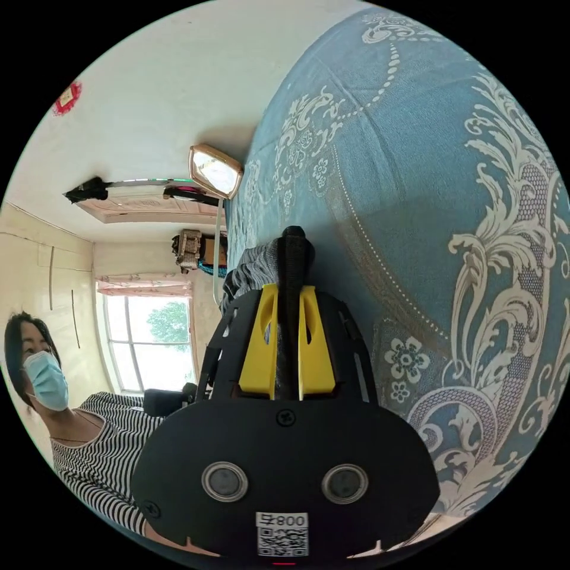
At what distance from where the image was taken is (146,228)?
1929 mm

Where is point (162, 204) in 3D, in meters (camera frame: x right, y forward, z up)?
(-1.361, 1.441, 0.972)

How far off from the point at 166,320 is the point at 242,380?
12.384 ft

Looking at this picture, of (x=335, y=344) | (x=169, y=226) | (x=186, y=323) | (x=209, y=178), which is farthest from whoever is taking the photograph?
(x=186, y=323)

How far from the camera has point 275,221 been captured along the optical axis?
37.8cm

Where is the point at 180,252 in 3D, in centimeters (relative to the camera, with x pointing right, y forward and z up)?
(-147.8, 209.5, 56.1)

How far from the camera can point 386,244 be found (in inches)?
5.23

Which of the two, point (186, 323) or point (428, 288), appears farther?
point (186, 323)

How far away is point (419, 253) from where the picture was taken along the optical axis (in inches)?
4.11

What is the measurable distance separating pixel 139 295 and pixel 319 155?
362.4 cm

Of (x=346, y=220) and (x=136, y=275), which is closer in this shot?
(x=346, y=220)

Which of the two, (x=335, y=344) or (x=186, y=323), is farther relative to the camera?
(x=186, y=323)

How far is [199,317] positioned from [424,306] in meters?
3.478

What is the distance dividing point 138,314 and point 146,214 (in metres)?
2.156

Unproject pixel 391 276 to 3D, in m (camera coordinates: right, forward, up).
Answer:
(0.095, 0.129, 0.013)

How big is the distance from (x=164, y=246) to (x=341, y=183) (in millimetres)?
3491

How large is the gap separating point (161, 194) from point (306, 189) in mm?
1685

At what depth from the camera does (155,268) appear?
2.632 meters

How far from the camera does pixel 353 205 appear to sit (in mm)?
166

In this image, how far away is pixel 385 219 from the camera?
13.1 cm

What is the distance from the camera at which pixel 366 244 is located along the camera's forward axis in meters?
0.153

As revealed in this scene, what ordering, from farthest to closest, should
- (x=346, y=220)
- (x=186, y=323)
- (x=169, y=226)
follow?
(x=186, y=323) > (x=169, y=226) > (x=346, y=220)

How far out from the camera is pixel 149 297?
8.469 ft
